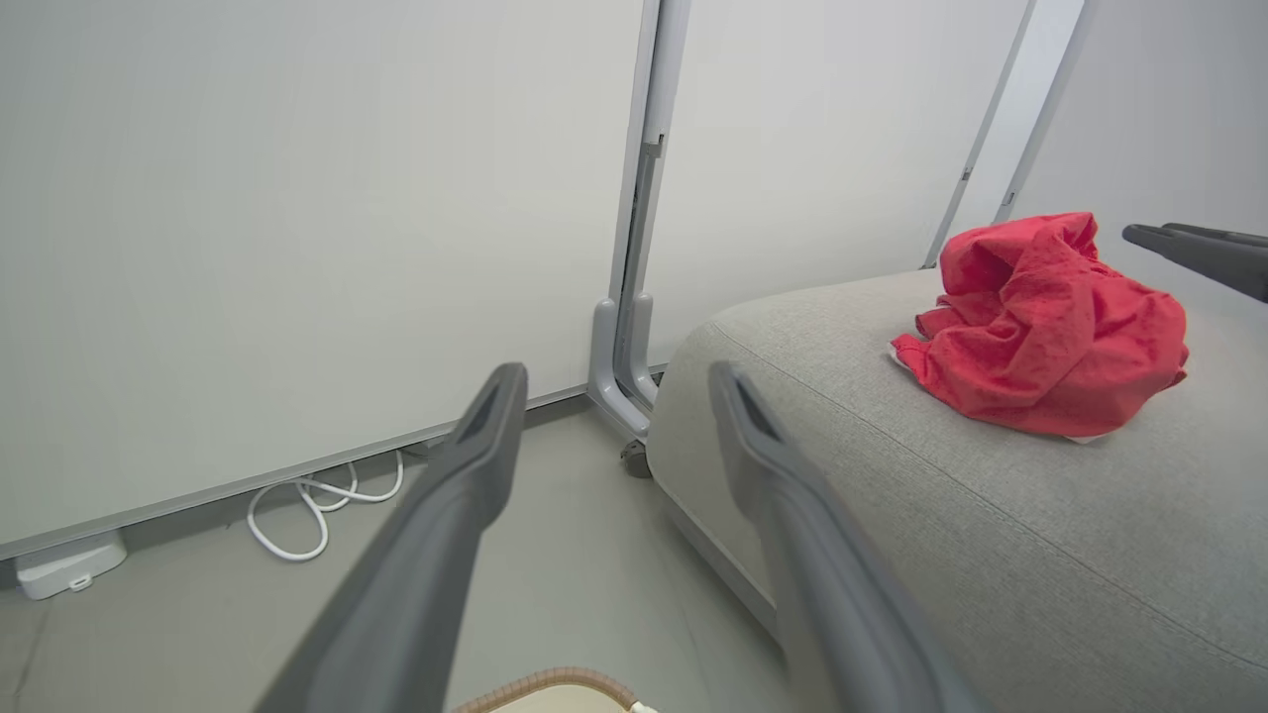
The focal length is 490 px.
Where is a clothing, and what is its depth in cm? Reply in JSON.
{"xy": [1039, 328], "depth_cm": 33.4}
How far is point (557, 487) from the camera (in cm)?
75.1
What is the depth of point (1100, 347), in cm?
33.8
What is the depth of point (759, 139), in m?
0.83
